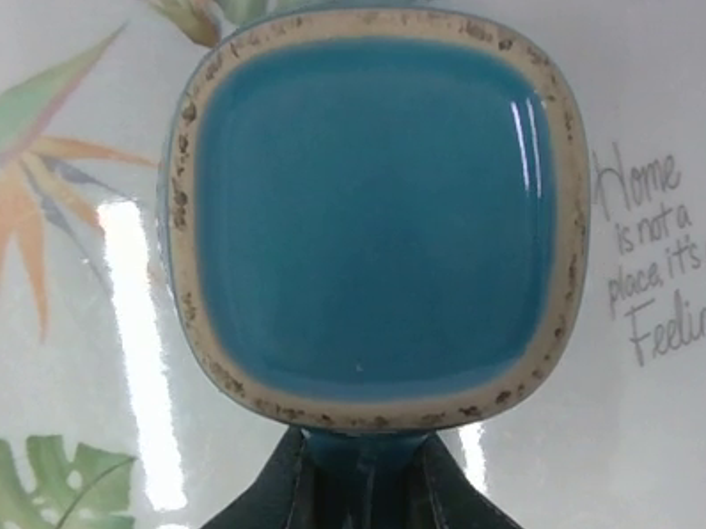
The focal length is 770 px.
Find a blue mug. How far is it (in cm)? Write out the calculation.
Pixel: (375, 192)
Endpoints: (250, 25), (508, 407)
Size in pixels = √((508 − 250)² + (407 − 25)²) = 461 px
Actual size ≈ 5.7 cm
Distance = focal length × actual size ÷ size in pixels = 770 × 5.7 ÷ 461 = 9.5 cm
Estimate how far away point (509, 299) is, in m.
0.094
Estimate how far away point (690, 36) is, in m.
0.187
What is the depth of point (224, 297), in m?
0.094
